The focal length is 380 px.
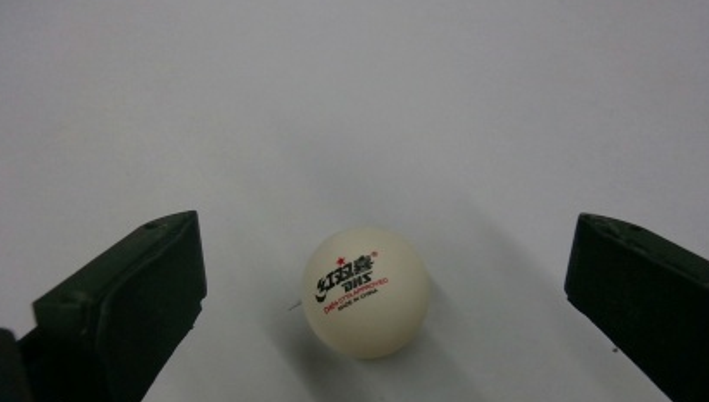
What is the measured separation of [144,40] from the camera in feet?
0.62

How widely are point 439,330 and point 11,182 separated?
175mm

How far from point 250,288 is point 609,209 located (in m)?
0.15

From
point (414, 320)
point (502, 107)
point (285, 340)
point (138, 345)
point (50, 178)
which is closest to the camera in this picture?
point (138, 345)

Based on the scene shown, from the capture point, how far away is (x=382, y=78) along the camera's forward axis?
19.0 cm

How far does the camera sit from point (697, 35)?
0.749 ft

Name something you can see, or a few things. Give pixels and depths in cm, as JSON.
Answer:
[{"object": "ping-pong ball", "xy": [364, 290], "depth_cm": 9.7}]

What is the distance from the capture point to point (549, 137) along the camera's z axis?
0.592 ft

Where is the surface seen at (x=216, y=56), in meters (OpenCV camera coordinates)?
(-0.070, -0.073, 0.188)

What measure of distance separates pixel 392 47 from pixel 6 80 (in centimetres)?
18.5

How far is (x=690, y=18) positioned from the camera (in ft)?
0.78

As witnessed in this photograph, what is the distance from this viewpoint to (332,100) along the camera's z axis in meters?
0.18

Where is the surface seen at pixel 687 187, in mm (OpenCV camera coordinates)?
(154, -6, 173)

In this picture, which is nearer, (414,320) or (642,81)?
(414,320)

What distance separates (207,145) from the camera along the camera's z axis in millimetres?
162

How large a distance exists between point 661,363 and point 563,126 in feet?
0.46

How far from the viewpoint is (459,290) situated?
14.0 cm
